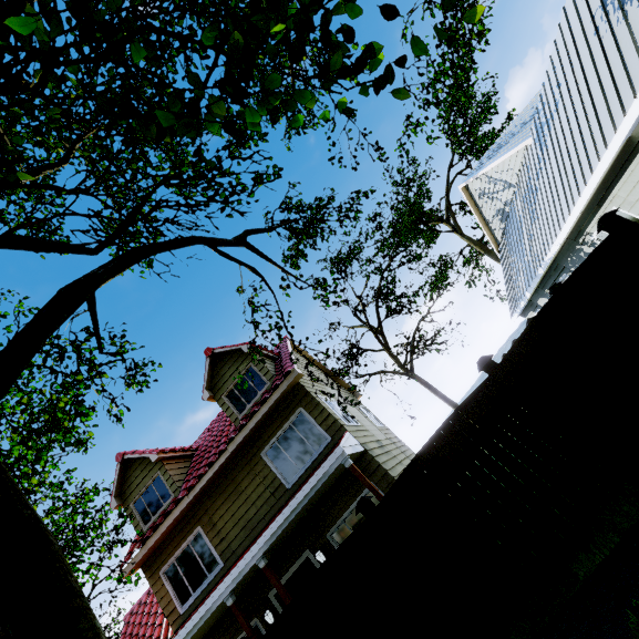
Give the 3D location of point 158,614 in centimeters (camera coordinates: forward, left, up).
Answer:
(1328, 600, -1097)

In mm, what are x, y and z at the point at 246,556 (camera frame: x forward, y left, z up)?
(8641, 1778, -5726)

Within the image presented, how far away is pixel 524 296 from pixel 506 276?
2.80m

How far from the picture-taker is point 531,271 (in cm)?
1632

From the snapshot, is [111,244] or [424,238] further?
[424,238]

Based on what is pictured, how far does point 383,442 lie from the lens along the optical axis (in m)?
13.4

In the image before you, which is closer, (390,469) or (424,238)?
(390,469)

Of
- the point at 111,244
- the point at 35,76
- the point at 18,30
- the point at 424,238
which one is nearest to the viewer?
the point at 18,30

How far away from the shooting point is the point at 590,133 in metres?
9.08

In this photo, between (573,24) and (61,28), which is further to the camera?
(573,24)

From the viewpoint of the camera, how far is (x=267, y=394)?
11343mm

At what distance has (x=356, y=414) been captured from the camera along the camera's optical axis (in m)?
14.2

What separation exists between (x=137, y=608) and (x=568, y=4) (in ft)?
84.6

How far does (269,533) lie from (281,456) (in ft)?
8.78

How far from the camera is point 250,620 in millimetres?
10122

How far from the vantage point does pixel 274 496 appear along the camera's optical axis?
1084cm

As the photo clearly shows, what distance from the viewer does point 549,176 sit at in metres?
12.5

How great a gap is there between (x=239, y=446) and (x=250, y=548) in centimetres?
325

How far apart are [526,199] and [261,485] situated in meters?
15.7

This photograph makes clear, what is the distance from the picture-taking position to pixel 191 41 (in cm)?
231

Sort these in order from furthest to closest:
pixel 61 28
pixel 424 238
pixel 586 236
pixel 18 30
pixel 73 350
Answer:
pixel 424 238
pixel 586 236
pixel 73 350
pixel 61 28
pixel 18 30

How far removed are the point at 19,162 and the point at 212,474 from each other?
409 inches

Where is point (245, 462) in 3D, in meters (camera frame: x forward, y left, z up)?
(11.44, 2.40, -4.60)
